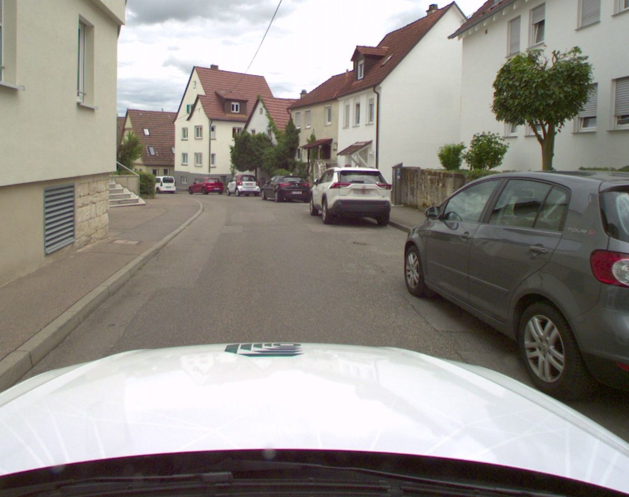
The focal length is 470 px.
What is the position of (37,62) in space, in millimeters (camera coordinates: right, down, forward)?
(-3659, -2377, 5431)

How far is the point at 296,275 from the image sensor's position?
6909 millimetres

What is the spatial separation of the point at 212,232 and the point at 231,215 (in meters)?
4.52

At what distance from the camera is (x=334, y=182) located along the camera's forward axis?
42.9 ft

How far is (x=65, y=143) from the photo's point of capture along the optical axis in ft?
21.2

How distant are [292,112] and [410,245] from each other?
30.1 m

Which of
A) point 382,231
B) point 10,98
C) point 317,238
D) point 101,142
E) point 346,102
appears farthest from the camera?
point 346,102

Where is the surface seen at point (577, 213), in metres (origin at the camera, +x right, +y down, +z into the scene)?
(1.76, -0.26, 3.43)

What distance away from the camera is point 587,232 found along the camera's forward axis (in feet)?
11.0

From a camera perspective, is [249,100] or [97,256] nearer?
[97,256]

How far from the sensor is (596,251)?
3295mm

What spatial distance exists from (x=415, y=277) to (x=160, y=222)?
828cm

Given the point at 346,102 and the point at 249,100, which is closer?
the point at 346,102

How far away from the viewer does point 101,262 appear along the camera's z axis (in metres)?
6.69

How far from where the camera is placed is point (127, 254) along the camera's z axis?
7469 mm

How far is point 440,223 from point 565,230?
6.14 ft

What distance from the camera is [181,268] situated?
23.3 ft

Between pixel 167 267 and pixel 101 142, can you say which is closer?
pixel 167 267

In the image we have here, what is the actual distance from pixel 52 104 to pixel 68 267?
2.29m

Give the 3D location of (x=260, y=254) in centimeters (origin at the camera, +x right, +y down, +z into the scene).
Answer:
(-100, 9, 831)

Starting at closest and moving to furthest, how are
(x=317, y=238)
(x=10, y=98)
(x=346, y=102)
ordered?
(x=10, y=98), (x=317, y=238), (x=346, y=102)

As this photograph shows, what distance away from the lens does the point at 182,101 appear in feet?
164

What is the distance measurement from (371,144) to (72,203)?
1912 centimetres
